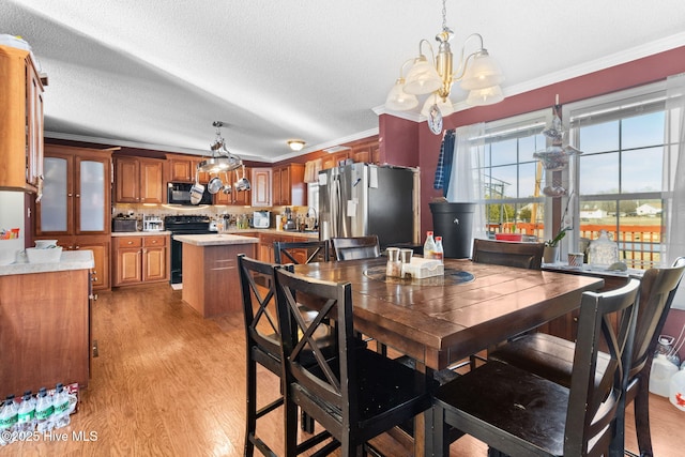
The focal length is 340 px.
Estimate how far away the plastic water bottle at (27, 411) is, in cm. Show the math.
Endpoints: (27, 391), (25, 432)
True size ≈ 21.7 cm
Size in pixels = sqrt((27 - 25)^2 + (432 - 391)^2) = 41 px
Distance = focal length * true size / size in pixels = 340 * 21.7 / 41 = 180.0 cm
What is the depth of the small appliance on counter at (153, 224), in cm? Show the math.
Endpoints: (142, 223), (163, 223)
True size ≈ 35.9 cm
Size in pixels = 163 - 142 = 21 px
Distance = focal length * true size / size in pixels = 340 * 35.9 / 21 = 581.2 cm
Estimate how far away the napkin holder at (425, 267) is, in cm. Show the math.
Endpoints: (401, 267), (444, 270)
True size ≈ 21.2 cm
Size in pixels = sqrt((444 - 401)^2 + (270 - 267)^2) = 43 px
Distance = focal length * true size / size in pixels = 340 * 21.2 / 43 = 167.6 cm
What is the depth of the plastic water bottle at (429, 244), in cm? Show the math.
Endpoints: (429, 230), (429, 259)
True size ≈ 15.8 cm
Size in pixels = 259 - 230 = 29 px
Distance = focal length * true size / size in pixels = 340 * 15.8 / 29 = 185.2 cm
